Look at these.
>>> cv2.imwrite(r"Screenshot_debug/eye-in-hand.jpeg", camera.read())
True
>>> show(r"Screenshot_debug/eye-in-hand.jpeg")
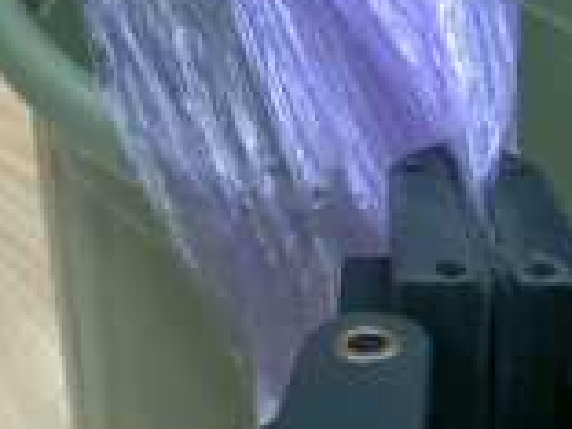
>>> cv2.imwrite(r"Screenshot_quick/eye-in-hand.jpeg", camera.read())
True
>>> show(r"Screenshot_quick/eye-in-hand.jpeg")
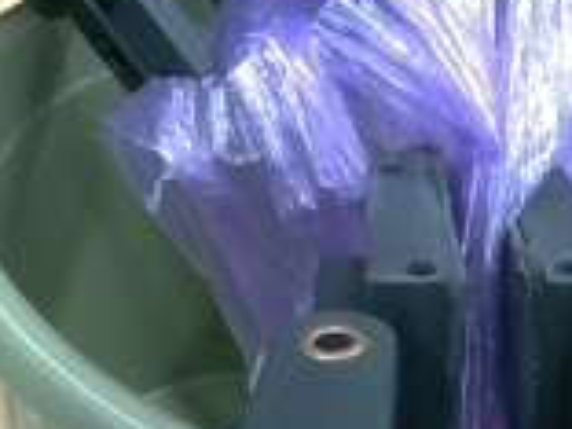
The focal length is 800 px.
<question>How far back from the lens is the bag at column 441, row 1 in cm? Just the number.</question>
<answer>11.3</answer>
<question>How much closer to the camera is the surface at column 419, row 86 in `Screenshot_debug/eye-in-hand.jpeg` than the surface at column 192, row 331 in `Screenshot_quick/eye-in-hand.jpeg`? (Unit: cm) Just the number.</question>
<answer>21.7</answer>
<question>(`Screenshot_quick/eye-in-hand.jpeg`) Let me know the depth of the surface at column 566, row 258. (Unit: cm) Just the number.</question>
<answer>7.7</answer>
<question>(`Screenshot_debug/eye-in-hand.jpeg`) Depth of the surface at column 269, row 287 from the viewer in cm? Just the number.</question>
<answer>12.8</answer>
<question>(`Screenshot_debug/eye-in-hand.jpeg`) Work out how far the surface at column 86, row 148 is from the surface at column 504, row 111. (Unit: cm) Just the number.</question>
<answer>6.9</answer>
